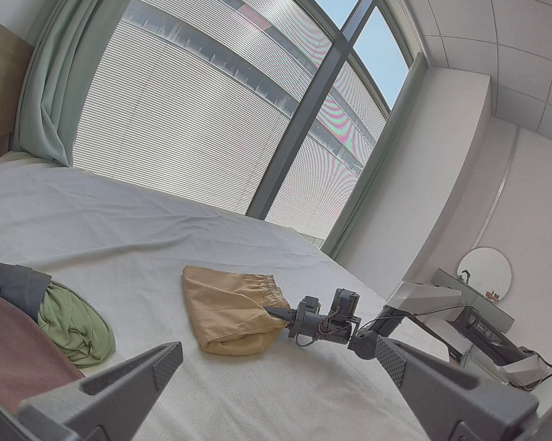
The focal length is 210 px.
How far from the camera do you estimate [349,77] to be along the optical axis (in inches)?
64.62

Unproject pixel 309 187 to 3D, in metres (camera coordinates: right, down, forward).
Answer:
(0.303, -0.296, 1.854)

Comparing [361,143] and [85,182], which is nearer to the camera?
[85,182]

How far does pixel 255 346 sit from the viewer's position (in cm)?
36.8

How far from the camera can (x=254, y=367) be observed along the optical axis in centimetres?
33.4

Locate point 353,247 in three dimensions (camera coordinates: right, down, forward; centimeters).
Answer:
(84.5, 28.7, 218.1)

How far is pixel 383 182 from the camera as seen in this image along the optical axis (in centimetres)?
208.9

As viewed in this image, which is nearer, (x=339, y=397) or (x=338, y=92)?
(x=339, y=397)

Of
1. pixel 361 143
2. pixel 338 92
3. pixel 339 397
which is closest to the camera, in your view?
pixel 339 397

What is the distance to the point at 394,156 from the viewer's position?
6.748 ft

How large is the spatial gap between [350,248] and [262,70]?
186.1 cm

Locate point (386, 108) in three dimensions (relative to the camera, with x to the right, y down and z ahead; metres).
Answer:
(1.264, -1.310, 2.093)

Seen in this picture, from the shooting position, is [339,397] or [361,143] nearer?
[339,397]

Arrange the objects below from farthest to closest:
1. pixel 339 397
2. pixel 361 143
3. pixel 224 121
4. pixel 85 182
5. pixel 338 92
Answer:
pixel 361 143, pixel 338 92, pixel 224 121, pixel 85 182, pixel 339 397

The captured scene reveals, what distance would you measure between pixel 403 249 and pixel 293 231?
3.719 ft

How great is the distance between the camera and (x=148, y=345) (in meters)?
0.27

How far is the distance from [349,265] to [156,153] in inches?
80.21

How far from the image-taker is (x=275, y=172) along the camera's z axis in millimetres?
1583

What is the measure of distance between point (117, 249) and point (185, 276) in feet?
0.62

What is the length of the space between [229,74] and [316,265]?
4.148 ft

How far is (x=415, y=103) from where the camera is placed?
198.6 cm

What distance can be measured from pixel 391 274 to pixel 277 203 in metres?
1.33

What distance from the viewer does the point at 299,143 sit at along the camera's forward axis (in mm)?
1544
